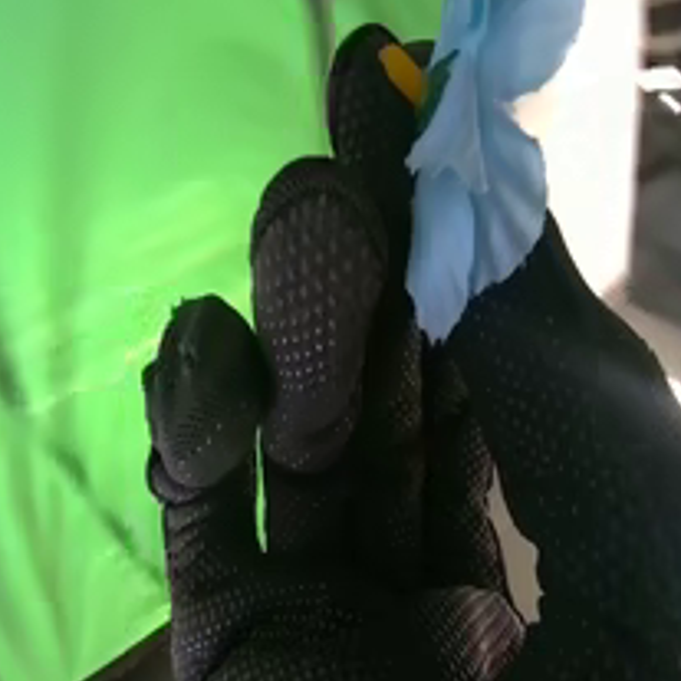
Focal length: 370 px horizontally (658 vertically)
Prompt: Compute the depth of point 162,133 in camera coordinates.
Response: Somewhere near 39.3 in.

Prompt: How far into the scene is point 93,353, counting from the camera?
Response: 40.5 in or so.

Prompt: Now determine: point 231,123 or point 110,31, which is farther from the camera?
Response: Farther: point 231,123

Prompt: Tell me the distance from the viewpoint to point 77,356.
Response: The camera is 40.2 in from point 77,356.

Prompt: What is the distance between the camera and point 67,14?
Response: It's about 34.7 in away.

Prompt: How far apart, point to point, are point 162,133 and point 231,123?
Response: That's roughly 7.3 in.

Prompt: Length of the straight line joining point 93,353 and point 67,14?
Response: Somewhere around 19.2 in.

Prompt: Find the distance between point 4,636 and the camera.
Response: 44.6 in from the camera.

